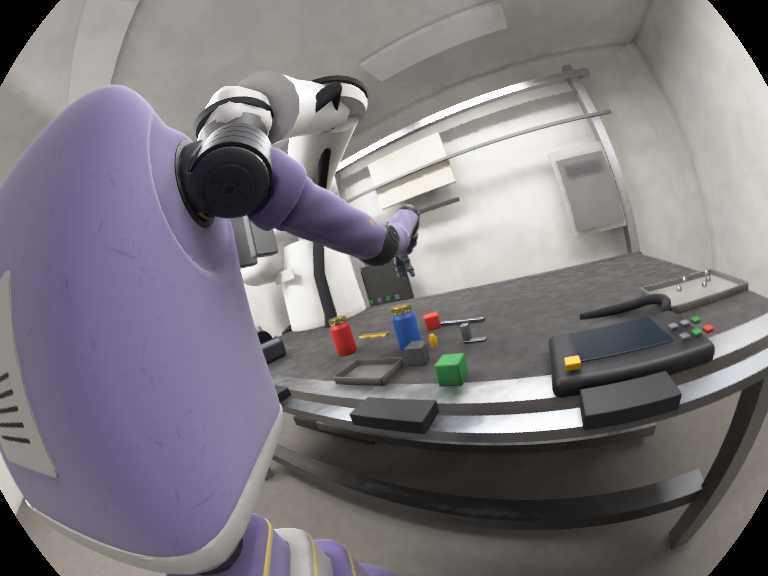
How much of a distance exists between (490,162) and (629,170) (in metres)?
1.616

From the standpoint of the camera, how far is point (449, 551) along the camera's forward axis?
0.582m

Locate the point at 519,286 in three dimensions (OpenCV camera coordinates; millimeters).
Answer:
(638, -7, 1118)

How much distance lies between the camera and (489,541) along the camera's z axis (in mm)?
571

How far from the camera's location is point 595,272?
87.7 cm

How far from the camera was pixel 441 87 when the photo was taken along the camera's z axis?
2.419m

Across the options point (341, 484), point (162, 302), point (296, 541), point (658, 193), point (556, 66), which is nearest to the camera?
point (162, 302)

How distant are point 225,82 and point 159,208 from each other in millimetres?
2400

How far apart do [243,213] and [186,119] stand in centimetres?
263.6

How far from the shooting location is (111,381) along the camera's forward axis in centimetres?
8.0

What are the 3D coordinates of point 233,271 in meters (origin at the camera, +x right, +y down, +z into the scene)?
(-0.212, -0.023, 0.325)

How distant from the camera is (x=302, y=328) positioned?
164.9 centimetres

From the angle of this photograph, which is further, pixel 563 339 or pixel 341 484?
pixel 341 484

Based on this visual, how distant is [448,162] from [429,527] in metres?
2.910

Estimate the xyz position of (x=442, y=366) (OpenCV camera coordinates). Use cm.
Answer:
(10.9, 14.6, 46.3)

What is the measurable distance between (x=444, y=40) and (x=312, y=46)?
1156 millimetres

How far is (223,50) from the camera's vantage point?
3.560 feet

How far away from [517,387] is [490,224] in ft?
8.492

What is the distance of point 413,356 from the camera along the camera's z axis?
0.611m

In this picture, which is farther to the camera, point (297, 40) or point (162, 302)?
point (297, 40)

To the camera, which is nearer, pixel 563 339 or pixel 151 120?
pixel 151 120

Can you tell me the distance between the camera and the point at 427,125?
2452 mm

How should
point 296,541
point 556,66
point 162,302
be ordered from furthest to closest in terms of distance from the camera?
point 556,66, point 296,541, point 162,302
